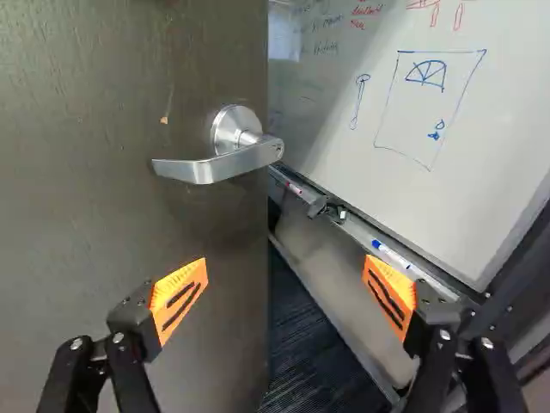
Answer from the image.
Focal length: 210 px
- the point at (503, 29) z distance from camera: 31.9 centimetres
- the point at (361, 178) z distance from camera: 66.8 centimetres
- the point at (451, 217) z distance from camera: 46.4 centimetres
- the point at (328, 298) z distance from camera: 113.5 centimetres
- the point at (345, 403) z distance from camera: 80.4 centimetres
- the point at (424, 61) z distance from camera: 43.8 centimetres
